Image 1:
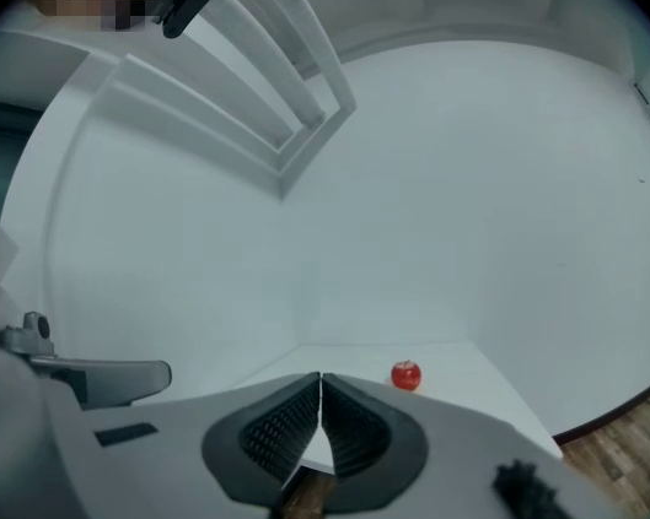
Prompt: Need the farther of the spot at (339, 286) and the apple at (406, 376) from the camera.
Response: the spot at (339, 286)

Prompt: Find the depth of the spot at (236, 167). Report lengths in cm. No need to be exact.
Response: 76 centimeters

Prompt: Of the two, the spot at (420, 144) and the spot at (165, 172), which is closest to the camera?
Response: the spot at (165, 172)

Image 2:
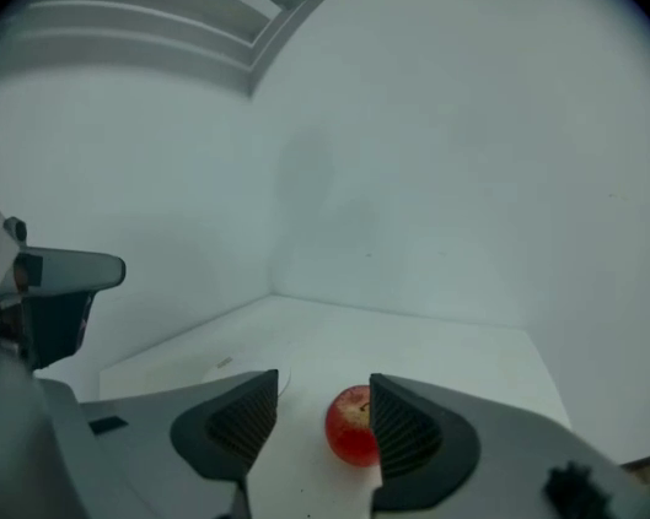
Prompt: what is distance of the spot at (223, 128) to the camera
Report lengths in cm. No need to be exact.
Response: 54 centimeters

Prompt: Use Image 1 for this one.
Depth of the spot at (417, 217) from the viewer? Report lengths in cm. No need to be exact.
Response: 74 centimeters

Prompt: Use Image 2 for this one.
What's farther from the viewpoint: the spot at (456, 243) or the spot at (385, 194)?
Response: the spot at (385, 194)

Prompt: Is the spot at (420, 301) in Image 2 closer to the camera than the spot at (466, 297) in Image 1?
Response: yes

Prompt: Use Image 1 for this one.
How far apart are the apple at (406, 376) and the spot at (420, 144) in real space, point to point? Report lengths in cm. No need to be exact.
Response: 94 centimeters

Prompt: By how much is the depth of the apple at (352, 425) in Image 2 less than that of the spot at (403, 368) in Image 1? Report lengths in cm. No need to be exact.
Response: 28 centimeters

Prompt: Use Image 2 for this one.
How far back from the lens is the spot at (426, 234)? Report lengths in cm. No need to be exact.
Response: 38 centimeters

